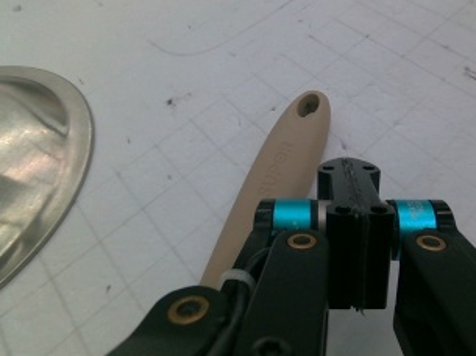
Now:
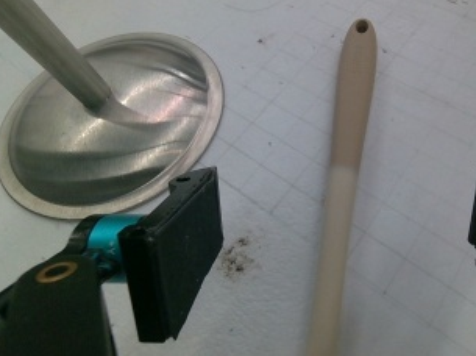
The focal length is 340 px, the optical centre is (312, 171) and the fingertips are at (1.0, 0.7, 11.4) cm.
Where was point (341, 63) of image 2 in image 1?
[259, 158]
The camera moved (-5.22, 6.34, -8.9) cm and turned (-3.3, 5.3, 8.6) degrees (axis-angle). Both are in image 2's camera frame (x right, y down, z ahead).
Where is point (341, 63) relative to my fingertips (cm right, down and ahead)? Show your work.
In image 1: (259, 158)
Lens distortion: small
Corrected for the turn = (259, 158) rotated by (3.3, -5.3, -8.6) degrees = (223, 149)
Shift in x = 223 - 341 = -118 px
Pixels from centre = 223 - 312 = -89 px
Depth = (focal length * move right - pixels from centre * move ahead) / shift = (340 * (-5.22) - (-89) * (-8.9)) / (-118) = (-1774.8 - 792.1) / (-118) = -2566.9 / (-118) = 21.8 cm
Right of the camera = (x - centre x) * depth / focal length = (341 - 312) * 21.8 / 340 = 1.9 cm
Down from the camera = (y - centre y) * depth / focal length = (63 - 171) * 21.8 / 340 = -6.9 cm
Offset = (right, down, depth) - fingertips = (1.9, -6.9, 21.8) - (1.0, 0.7, 11.4) = (0.9, -7.6, 10.4) cm
Between the fingers? no
